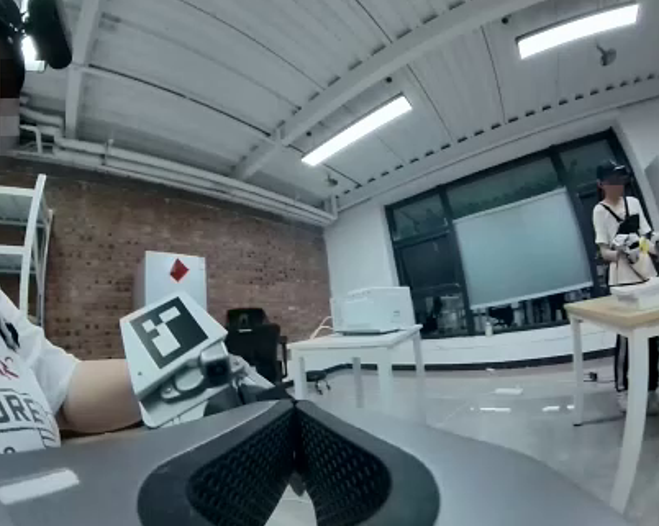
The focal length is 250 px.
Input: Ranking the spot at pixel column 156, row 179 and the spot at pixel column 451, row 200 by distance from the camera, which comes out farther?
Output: spot at pixel column 451, row 200
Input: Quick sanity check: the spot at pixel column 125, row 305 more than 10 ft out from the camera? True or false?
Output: False.
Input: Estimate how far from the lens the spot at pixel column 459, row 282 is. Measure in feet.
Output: 11
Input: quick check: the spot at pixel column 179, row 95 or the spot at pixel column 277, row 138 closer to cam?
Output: spot at pixel column 179, row 95
